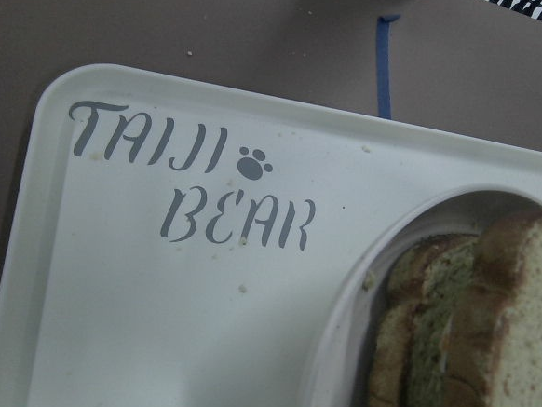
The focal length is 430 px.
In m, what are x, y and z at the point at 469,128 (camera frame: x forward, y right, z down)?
(0.307, 0.140, -0.052)

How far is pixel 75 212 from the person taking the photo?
198 millimetres

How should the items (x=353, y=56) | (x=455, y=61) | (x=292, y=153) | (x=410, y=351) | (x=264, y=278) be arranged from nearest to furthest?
1. (x=410, y=351)
2. (x=264, y=278)
3. (x=292, y=153)
4. (x=353, y=56)
5. (x=455, y=61)

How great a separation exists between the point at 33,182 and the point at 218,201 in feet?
0.280

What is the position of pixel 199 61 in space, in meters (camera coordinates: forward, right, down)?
(0.249, -0.041, -0.081)

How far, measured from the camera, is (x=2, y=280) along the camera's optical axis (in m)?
0.176

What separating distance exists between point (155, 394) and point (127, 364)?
18 mm

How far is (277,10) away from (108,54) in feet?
0.368

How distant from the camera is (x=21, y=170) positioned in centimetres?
19.8

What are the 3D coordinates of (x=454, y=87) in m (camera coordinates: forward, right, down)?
(0.316, 0.132, -0.084)

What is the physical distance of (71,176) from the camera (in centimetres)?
20.2

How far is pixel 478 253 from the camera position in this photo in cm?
15.1

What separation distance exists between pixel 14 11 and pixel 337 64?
185 mm

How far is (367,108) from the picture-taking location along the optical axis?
0.281 m

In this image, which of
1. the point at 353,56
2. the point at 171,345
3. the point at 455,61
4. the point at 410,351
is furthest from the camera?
the point at 455,61

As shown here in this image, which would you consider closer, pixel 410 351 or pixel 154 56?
pixel 410 351

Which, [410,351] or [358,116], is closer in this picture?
[410,351]

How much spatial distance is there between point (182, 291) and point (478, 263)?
127 millimetres

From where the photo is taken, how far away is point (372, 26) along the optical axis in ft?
1.004

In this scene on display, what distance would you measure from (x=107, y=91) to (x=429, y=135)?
196mm

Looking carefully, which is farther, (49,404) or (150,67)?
(150,67)

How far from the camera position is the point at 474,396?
0.129 m

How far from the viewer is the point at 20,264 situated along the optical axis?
184mm
